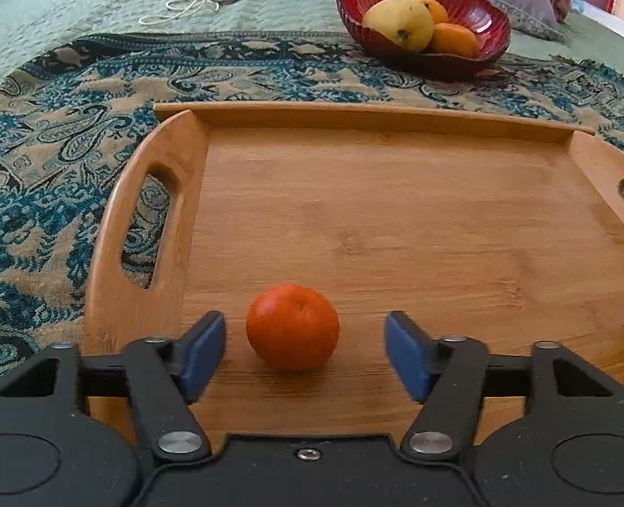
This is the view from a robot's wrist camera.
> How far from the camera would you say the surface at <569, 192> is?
27.0 cm
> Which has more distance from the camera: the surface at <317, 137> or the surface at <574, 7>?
The surface at <574, 7>
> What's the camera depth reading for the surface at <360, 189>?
25.1 cm
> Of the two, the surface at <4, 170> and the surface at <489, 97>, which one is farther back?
The surface at <489, 97>
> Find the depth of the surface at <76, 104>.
32.1 cm
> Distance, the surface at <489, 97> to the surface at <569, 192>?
17.0 cm
